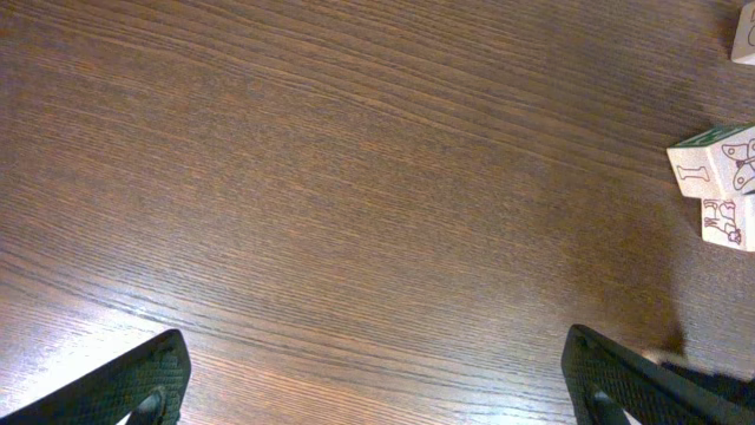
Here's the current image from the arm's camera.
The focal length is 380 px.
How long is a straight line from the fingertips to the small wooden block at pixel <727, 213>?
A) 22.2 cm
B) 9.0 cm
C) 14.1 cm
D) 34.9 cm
A
